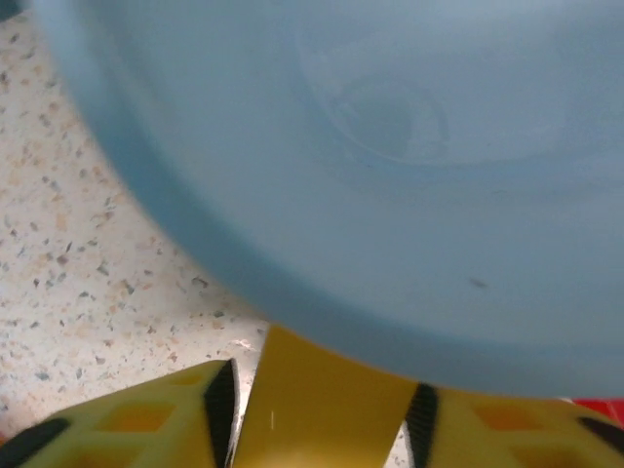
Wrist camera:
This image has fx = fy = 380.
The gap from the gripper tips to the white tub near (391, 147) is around six centimetres.
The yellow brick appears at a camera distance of eight centimetres.
